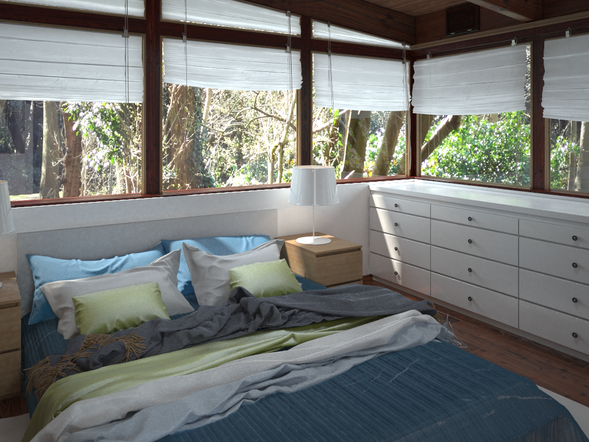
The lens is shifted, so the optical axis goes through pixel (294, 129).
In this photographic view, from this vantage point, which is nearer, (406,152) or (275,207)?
(275,207)

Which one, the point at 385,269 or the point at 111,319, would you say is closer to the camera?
the point at 111,319

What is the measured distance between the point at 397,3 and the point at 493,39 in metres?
1.01

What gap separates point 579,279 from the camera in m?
3.03

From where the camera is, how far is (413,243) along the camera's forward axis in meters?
4.19

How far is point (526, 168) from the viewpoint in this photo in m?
4.10

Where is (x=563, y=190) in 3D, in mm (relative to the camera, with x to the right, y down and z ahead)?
(2060, 461, 3837)

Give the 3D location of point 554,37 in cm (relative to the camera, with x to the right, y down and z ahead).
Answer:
(201, -71, 388)

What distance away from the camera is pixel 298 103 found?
4424mm

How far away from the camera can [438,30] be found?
16.3ft

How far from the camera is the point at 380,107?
4.90 metres

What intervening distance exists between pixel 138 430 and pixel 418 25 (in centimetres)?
446

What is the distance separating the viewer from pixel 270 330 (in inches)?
102

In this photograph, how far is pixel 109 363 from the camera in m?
2.28

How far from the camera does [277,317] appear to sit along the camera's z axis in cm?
255

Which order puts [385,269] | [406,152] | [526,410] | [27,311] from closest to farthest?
[526,410] < [27,311] < [385,269] < [406,152]

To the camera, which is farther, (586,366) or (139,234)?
(139,234)

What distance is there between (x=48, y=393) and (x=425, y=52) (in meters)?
4.15

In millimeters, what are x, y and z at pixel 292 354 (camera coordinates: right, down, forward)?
(-9, 1041, 2329)

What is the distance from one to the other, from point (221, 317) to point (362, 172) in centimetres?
254

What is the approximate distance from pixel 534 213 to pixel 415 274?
4.07 ft

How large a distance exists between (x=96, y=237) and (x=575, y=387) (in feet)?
9.85

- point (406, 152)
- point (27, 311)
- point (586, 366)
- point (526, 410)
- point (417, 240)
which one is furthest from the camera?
point (406, 152)
